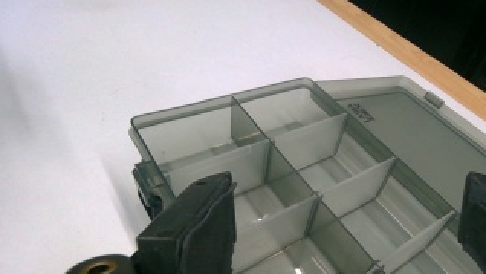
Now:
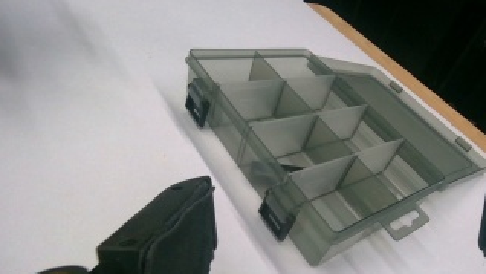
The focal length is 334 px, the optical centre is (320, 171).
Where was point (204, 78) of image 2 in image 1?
[148, 163]
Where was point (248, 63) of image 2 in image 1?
[225, 114]
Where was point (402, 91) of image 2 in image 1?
[443, 104]
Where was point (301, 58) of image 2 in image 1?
[301, 90]
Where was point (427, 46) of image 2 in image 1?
[463, 16]
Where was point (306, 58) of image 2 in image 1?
[307, 89]
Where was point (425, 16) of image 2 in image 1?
out of view
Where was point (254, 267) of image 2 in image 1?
out of view
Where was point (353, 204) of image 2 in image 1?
out of view
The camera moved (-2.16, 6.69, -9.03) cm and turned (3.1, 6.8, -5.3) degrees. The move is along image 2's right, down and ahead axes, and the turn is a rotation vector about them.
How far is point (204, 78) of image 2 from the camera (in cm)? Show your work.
In image 1: (148, 163)
Lens distortion: small
Corrected for the turn = (148, 163) rotated by (-3.1, -6.8, 5.3) degrees = (95, 162)
Disparity in x = 95 - 204 = -109 px
Pixels from centre = 95 - 320 = -225 px
Depth = (focal length * move right - pixels from centre * move ahead) / disparity = (334 * (-2.16) - (-225) * (-9.03)) / (-109) = (-721.44 - 2031.75) / (-109) = -2753.19 / (-109) = 25.3 cm
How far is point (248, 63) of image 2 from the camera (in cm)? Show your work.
In image 1: (225, 114)
Lens distortion: small
Corrected for the turn = (225, 114) rotated by (-3.1, -6.8, 5.3) degrees = (187, 120)
Disparity in x = 187 - 248 = -61 px
Pixels from centre = 187 - 320 = -133 px
Depth = (focal length * move right - pixels from centre * move ahead) / disparity = (334 * (-2.16) - (-133) * (-9.03)) / (-61) = (-721.44 - 1200.99) / (-61) = -1922.43 / (-61) = 31.5 cm
